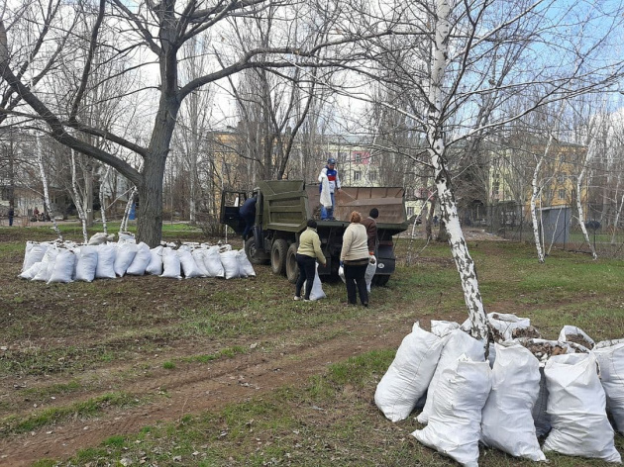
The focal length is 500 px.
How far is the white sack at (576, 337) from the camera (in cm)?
468.0
